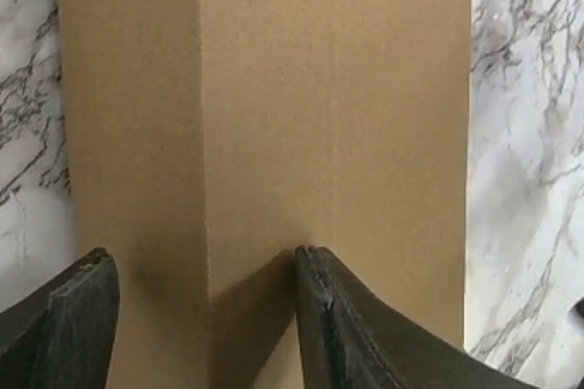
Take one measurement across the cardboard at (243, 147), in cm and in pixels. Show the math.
Real size ≈ 10.3 cm
Endpoints: (69, 147), (464, 147)
Size in pixels = 464 − 69 = 395 px
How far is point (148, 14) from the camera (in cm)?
13.6
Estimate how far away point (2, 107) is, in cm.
16.0
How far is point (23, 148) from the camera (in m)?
0.164
